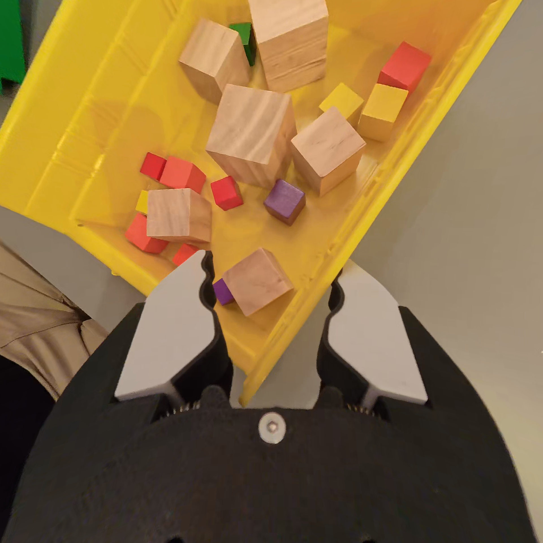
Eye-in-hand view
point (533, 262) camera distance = 6.8in
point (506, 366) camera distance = 6.9in
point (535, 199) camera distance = 6.8in
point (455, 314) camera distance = 7.1in
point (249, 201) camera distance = 8.2in
